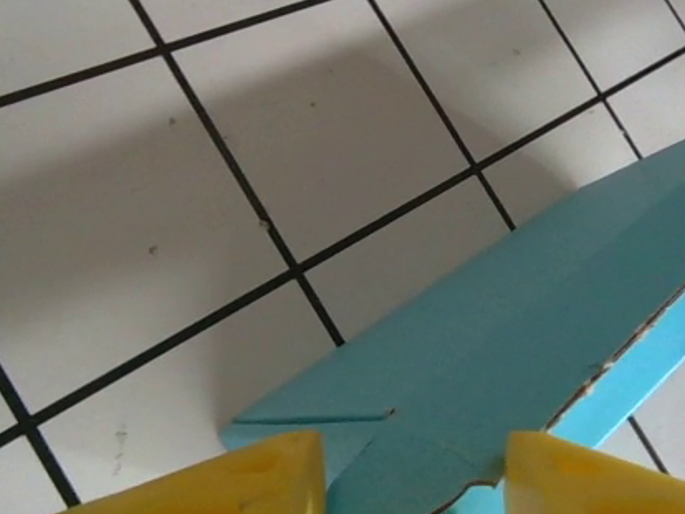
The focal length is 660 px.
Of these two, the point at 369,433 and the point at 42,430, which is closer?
the point at 369,433

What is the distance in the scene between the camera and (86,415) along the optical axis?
0.215 meters

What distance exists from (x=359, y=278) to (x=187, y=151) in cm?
8.1

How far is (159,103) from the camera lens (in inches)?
9.83

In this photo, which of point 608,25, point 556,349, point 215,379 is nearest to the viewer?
point 556,349

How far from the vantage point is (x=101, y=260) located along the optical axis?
22.8cm

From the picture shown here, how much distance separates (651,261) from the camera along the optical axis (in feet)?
0.428

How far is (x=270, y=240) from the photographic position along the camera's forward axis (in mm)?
251

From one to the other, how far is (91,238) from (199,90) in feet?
0.233

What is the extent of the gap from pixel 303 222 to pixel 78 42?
10.5cm

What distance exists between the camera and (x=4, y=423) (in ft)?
0.680

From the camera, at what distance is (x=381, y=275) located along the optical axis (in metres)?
0.264

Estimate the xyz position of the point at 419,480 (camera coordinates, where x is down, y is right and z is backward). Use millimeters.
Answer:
(33, 12, -98)

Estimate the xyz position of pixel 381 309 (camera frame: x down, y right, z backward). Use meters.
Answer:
(0.021, 0.016, -0.260)

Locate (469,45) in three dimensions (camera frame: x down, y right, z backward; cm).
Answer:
(-10.4, 6.2, -31.2)

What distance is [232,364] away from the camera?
23.5cm

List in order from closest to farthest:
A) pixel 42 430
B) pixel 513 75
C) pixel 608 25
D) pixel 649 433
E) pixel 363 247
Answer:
1. pixel 42 430
2. pixel 363 247
3. pixel 649 433
4. pixel 513 75
5. pixel 608 25

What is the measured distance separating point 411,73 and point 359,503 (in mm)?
231

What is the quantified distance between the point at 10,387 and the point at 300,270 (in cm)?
10.1

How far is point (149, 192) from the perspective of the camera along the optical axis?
24.0 cm

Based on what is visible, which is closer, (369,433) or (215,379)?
(369,433)

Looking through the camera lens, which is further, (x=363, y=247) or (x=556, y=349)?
(x=363, y=247)
